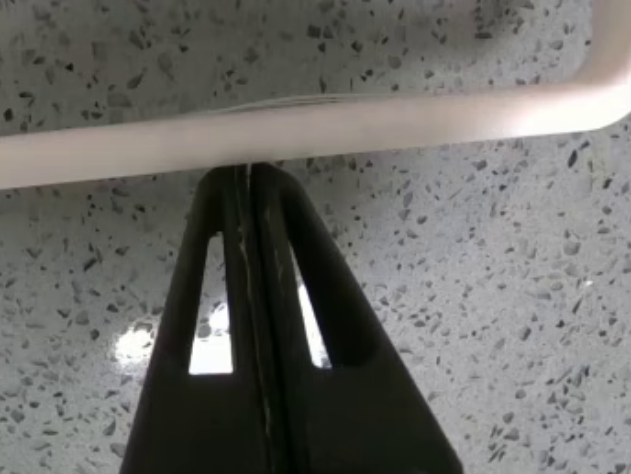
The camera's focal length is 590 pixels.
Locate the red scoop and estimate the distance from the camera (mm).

I don't see the red scoop anywhere in the frame.

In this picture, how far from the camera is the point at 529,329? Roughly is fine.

approx. 182 millimetres

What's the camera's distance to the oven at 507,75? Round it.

I'd need a view that shows the oven, and this one doesn't.

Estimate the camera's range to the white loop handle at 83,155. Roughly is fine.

approx. 96 millimetres

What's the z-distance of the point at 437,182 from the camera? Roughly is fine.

approx. 164 millimetres

